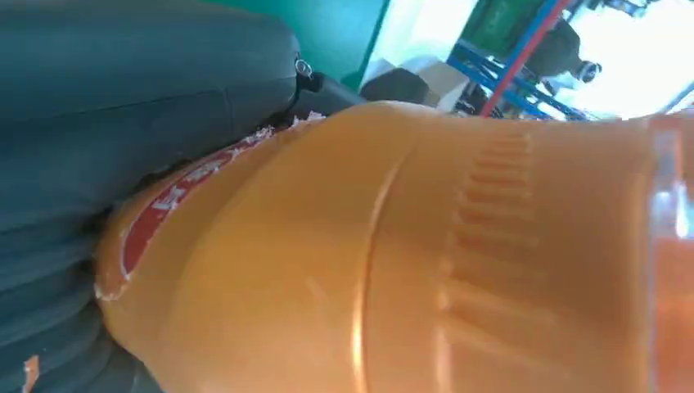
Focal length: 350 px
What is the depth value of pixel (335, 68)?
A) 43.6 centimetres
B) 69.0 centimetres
B)

